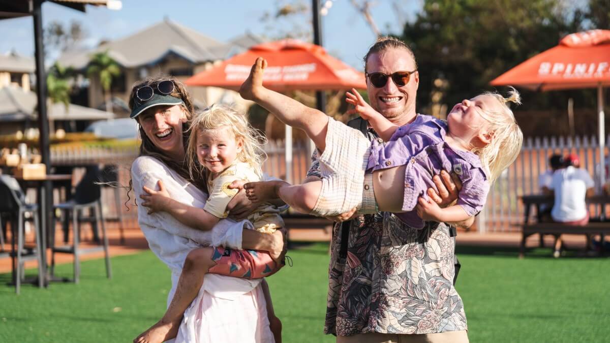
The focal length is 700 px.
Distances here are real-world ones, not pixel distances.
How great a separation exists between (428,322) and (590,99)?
112 ft

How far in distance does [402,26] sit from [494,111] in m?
38.4

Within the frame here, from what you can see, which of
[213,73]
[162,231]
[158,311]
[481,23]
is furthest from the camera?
[481,23]

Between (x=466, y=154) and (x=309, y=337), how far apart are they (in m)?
3.72

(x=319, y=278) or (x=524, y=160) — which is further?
(x=524, y=160)

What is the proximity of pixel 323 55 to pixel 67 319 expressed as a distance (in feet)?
21.9

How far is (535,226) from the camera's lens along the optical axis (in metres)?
10.4

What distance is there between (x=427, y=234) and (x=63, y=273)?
8331mm

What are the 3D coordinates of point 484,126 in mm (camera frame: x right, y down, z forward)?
(700, -174, 2740)

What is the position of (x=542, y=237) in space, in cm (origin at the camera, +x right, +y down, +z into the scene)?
(388, 107, 1151)

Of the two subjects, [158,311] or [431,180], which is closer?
[431,180]

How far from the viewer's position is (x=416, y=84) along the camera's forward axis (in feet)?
11.0

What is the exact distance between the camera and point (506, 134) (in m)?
2.81

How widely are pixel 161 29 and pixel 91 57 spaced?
7688mm

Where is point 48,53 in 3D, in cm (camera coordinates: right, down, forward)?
(-2805, -1293, 7681)

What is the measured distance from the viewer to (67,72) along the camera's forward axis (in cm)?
6034

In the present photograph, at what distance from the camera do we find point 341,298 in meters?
3.03

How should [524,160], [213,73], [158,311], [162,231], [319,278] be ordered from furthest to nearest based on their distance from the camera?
[524,160] → [213,73] → [319,278] → [158,311] → [162,231]

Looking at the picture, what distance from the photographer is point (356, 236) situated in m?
3.02

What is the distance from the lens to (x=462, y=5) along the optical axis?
3819cm

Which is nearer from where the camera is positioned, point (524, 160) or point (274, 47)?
point (274, 47)

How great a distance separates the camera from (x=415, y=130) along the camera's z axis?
276cm

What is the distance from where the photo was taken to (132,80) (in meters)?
59.7
